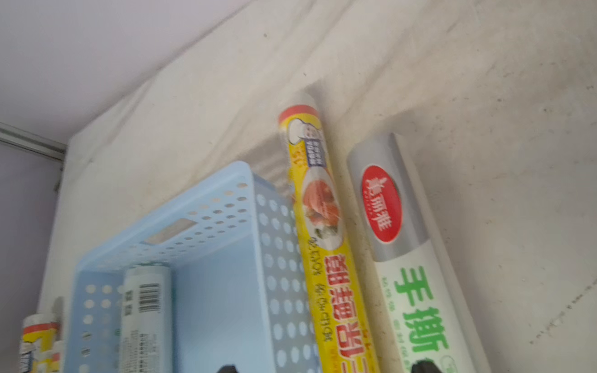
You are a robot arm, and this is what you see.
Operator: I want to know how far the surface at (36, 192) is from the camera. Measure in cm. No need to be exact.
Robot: 70cm
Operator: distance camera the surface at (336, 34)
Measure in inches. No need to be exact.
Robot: 13in
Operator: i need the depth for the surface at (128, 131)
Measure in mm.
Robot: 561mm
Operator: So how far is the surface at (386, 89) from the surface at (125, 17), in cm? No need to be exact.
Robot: 40cm
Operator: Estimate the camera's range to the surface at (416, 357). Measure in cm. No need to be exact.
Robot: 18cm
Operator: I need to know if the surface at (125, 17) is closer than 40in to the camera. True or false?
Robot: true
